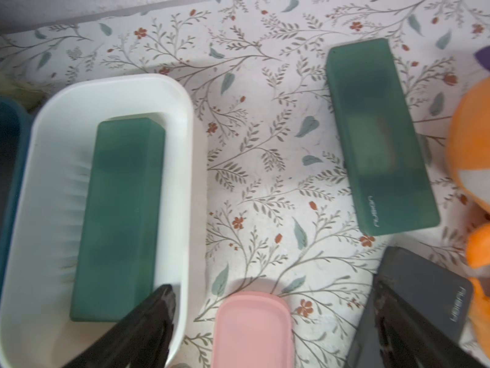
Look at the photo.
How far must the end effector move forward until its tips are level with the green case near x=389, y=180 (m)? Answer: About 0.122 m along the axis.
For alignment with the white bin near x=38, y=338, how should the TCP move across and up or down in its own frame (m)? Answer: Move 0.206 m to the left and 0.106 m down.
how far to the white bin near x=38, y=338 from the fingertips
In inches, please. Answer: Close to 9.2 in.
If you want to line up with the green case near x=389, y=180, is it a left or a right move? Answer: That's right.
